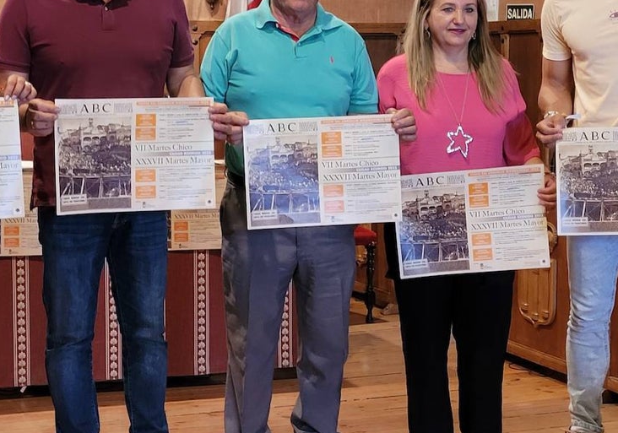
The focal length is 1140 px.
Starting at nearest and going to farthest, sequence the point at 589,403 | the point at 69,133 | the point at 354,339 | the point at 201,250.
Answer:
the point at 69,133
the point at 589,403
the point at 201,250
the point at 354,339

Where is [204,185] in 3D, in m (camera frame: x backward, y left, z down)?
(-2.96, 0.27, -0.08)

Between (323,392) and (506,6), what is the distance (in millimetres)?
4159

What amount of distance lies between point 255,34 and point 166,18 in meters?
0.25

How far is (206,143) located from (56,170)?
391mm

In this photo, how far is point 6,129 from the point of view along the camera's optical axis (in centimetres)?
272

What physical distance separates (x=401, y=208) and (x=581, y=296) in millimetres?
610

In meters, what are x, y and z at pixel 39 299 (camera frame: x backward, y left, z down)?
(-4.27, 1.01, 0.31)

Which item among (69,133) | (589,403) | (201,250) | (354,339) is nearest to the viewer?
(69,133)

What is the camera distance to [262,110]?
304 centimetres

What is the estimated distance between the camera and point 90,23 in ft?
9.34

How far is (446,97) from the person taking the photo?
307 cm

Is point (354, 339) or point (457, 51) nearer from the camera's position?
point (457, 51)

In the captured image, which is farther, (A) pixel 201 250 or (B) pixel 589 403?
(A) pixel 201 250

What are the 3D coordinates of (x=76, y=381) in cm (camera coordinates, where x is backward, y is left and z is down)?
(-303, 62, 44)

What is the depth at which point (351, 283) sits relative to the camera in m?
3.26

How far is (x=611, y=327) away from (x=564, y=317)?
0.97 feet

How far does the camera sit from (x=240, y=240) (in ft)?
10.2

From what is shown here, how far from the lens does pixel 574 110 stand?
3.40 m

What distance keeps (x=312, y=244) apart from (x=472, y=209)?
446mm

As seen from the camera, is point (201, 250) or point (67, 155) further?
point (201, 250)

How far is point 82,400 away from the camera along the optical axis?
3051 mm

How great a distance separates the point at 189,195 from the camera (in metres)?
2.94
